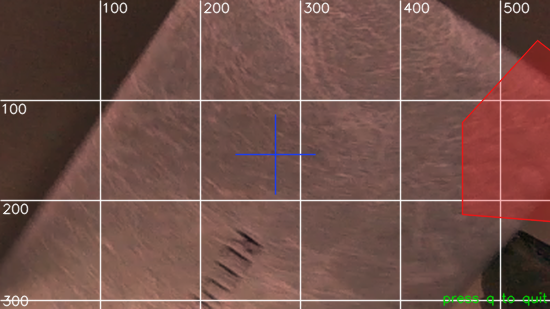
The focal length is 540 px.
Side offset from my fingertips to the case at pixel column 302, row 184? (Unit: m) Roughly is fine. right 0.01
